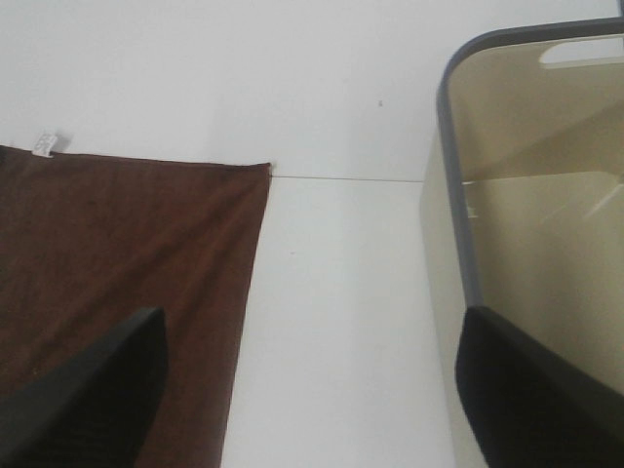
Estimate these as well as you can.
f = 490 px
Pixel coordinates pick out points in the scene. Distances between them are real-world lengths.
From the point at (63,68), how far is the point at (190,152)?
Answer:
About 20.3 cm apart.
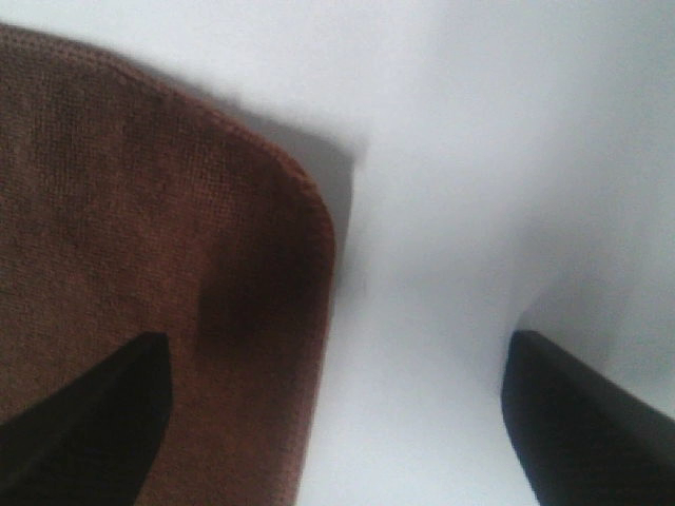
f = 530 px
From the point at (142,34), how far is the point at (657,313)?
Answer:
About 14.3 cm apart.
